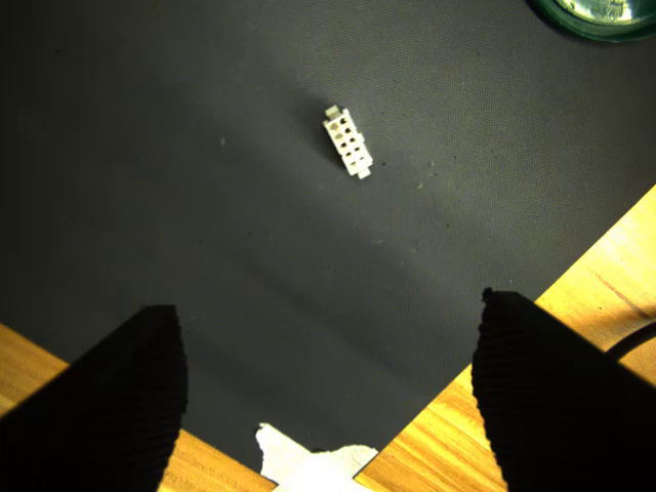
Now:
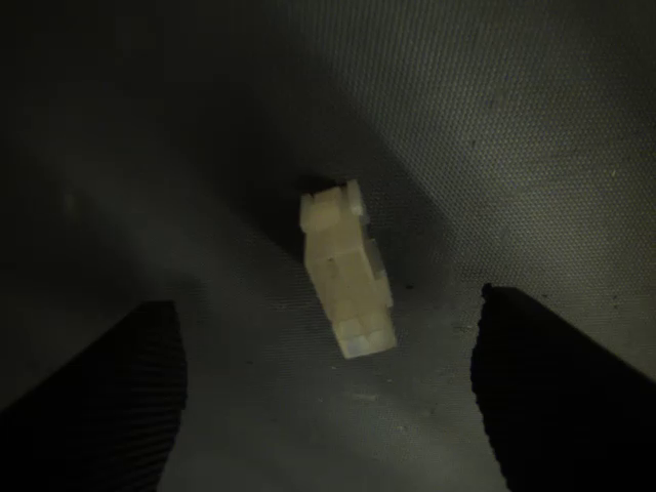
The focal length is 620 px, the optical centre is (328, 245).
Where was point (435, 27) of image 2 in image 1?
out of view
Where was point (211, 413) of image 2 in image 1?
[288, 217]
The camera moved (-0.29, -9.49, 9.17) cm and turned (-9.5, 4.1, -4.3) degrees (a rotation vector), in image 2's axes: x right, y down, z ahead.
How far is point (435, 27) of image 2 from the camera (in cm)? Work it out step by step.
In image 1: out of view, so can't triangulate
Depth by eye ≈ 10.9 cm
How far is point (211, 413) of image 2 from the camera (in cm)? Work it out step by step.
In image 1: (288, 217)
Lens distortion: small
Without the rotation = (288, 217) rotated by (9.5, -4.1, 4.3) degrees = (248, 107)
Disparity in y = 107 - 413 = -306 px
Pixels from centre = 107 - 245 = -138 px
Depth = (focal length * move down - pixels from centre * move ahead) / disparity = (620 * (-9.49) - (-138) * 9.17) / (-306) = (-5883.8 - (-1265.46)) / (-306) = -4618.34 / (-306) = 15.1 cm
